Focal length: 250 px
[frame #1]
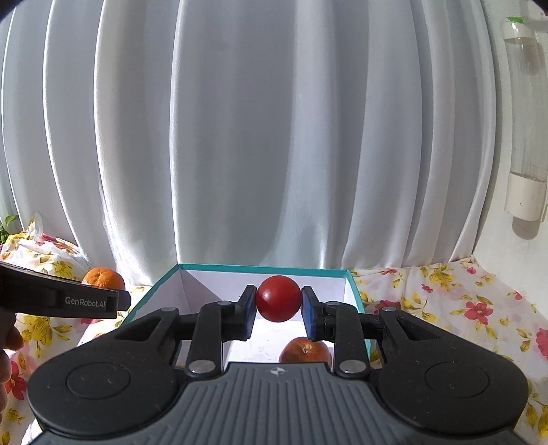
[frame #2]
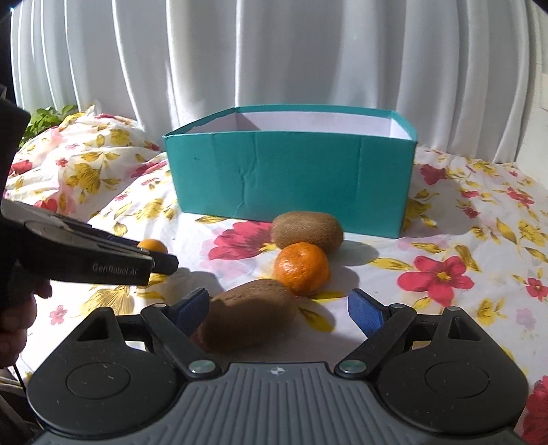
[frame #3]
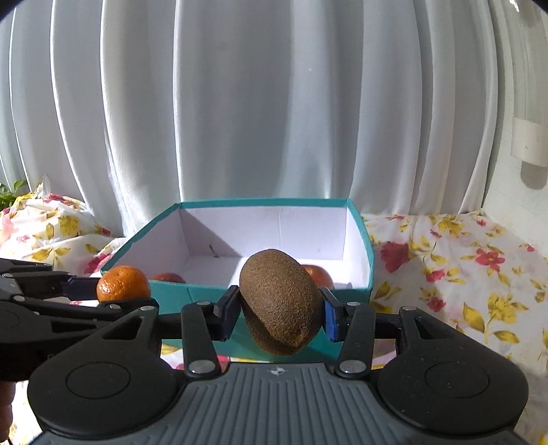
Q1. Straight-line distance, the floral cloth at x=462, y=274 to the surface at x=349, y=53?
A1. 428 mm

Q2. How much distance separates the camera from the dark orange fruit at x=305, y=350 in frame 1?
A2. 293 mm

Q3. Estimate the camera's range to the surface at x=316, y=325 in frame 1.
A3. 93 mm

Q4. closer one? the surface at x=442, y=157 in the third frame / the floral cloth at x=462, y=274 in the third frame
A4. the floral cloth at x=462, y=274 in the third frame

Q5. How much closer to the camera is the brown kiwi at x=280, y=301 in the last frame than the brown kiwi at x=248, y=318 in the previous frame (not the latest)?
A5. 41 mm

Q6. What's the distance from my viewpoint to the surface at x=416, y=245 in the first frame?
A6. 521 mm

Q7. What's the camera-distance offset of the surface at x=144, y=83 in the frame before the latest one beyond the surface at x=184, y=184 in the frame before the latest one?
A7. 189 mm

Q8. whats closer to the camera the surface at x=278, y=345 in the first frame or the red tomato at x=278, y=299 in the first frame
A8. the red tomato at x=278, y=299 in the first frame

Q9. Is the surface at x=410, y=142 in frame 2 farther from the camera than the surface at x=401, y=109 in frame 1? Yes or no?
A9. no

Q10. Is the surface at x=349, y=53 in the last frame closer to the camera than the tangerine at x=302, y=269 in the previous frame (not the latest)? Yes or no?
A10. no

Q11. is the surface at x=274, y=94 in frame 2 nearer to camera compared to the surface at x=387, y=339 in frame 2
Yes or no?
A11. no

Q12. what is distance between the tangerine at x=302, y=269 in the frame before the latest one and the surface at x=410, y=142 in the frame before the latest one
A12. 148 mm

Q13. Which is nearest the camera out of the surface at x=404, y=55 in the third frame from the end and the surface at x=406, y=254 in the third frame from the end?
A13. the surface at x=404, y=55 in the third frame from the end

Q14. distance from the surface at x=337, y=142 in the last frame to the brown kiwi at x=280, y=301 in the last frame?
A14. 408 mm

